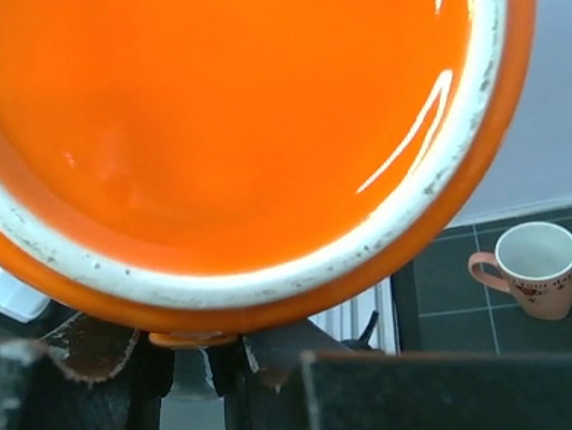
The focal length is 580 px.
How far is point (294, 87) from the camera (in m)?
0.081
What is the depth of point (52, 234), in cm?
7.6
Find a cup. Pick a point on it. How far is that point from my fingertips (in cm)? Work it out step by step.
Where the fingertips would meet: at (193, 249), depth ≈ 14.9 cm
Cup: at (536, 257), depth ≈ 55.3 cm
Ahead = object depth - fingertip depth = 55.3 - 14.9 = 40.4 cm
Right of the fingertips ≈ 32.4 cm
Down from the fingertips ≈ 5.7 cm
Total distance = sqrt(ahead^2 + right^2 + down^2) = sqrt(40.4^2 + 32.4^2 + 5.7^2) = 52.1 cm
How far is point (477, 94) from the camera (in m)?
0.076
